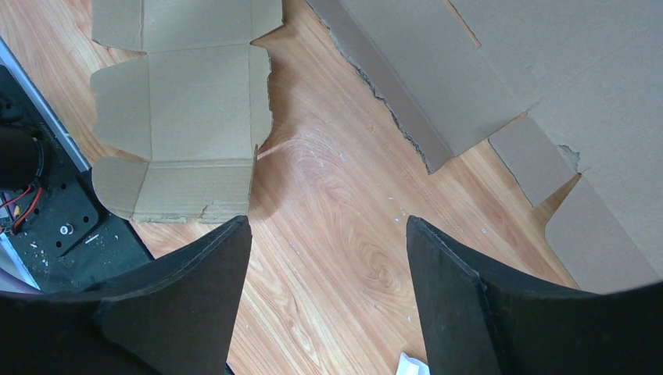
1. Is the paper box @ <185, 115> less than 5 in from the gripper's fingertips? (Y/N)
N
